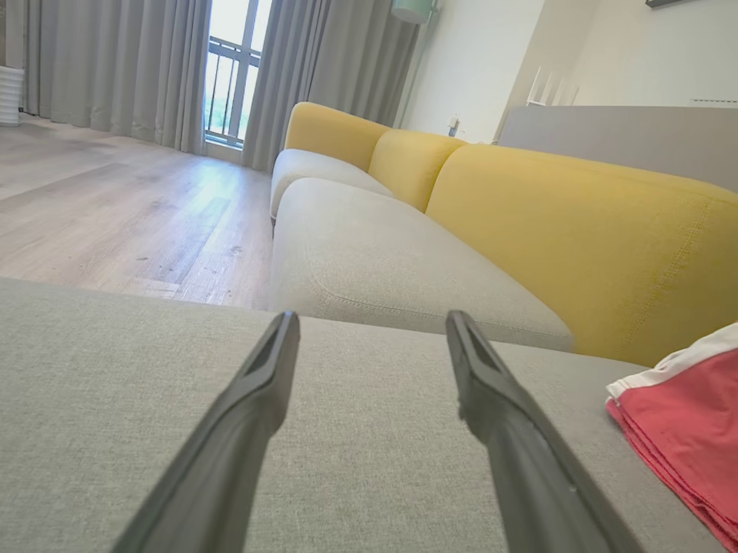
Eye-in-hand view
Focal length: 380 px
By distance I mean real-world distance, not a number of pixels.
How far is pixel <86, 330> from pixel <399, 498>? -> approx. 0.256 meters
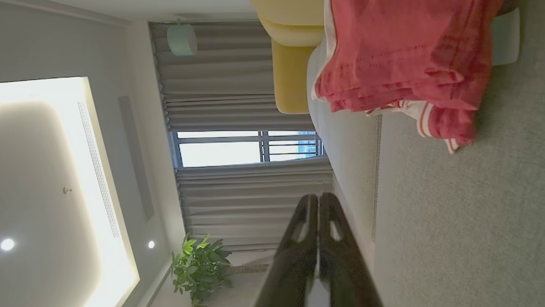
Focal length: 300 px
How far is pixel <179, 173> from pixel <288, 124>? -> approx. 1.544 meters
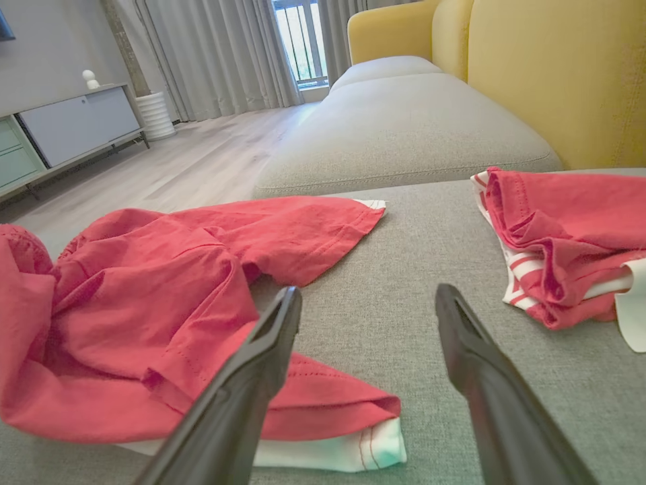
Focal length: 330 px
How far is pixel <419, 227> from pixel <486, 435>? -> approx. 0.233 meters
